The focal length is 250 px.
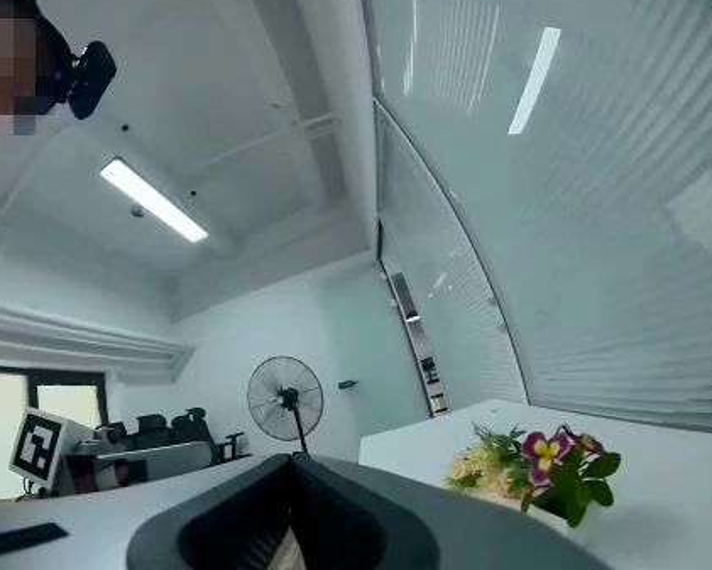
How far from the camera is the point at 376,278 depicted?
10.211ft

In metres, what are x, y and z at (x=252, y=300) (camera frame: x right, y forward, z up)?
(-1.333, 3.149, -0.176)

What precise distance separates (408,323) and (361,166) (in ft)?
5.554

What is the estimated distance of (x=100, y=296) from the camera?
2018 mm

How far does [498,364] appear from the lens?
3.181 ft

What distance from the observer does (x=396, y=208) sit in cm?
182.5

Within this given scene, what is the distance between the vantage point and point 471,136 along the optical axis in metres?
0.757

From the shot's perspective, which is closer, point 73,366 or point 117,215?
point 73,366

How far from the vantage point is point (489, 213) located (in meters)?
0.826

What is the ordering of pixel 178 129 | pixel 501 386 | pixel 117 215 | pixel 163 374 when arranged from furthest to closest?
pixel 163 374
pixel 117 215
pixel 178 129
pixel 501 386

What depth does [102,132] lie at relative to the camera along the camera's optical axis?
1.305 meters

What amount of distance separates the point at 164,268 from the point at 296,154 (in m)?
2.531

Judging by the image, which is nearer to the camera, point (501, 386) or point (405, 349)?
point (501, 386)

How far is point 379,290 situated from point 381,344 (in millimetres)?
633

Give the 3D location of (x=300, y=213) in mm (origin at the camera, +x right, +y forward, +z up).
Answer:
(-753, 3549, 1014)

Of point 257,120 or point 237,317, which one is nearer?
point 257,120

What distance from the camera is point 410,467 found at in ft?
1.908

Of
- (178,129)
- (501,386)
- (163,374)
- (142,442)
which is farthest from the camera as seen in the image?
(163,374)

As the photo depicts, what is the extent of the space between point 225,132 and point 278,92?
2.032ft

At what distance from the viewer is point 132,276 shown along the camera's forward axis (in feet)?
8.589

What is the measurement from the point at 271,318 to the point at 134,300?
1877 mm

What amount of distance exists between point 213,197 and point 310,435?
3.015 metres

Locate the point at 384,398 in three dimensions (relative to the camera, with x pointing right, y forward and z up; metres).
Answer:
(0.347, 2.640, -1.210)
